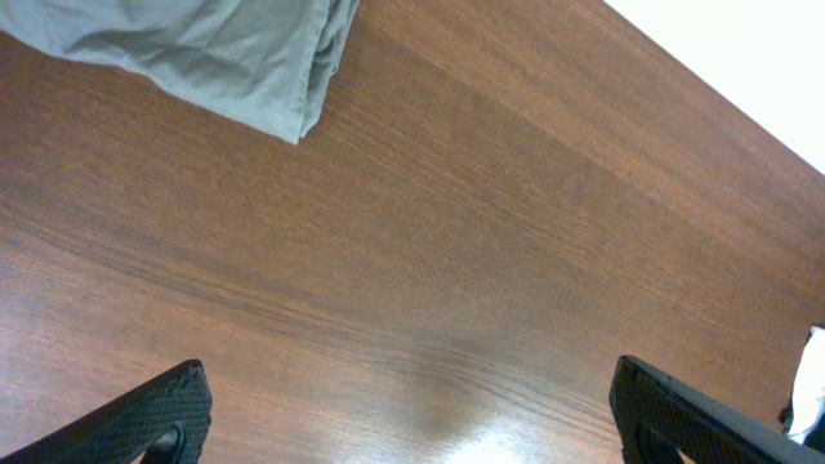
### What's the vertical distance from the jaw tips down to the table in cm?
approx. 28.7 cm

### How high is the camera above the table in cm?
approx. 37.4 cm

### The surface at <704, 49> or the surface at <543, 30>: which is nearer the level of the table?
the surface at <543, 30>

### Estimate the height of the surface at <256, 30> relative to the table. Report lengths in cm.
approx. 4.1 cm

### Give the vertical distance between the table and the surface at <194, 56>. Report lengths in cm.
approx. 3.0 cm

